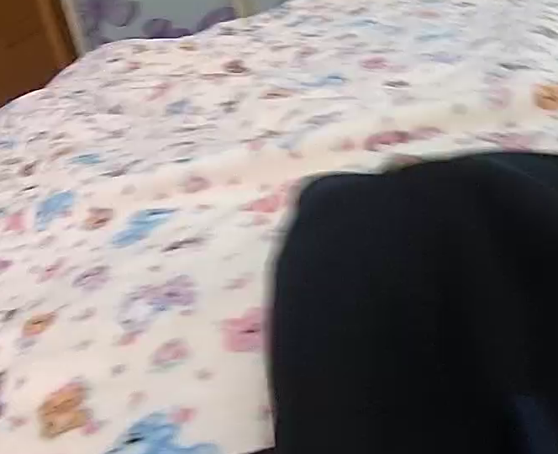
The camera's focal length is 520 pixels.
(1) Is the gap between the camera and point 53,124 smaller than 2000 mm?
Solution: Yes
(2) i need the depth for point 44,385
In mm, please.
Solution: About 237 mm
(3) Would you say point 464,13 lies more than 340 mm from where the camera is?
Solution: Yes
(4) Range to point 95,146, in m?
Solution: About 0.540 m
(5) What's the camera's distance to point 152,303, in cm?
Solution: About 26.3 cm
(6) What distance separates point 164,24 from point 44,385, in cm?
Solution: About 199.8 cm
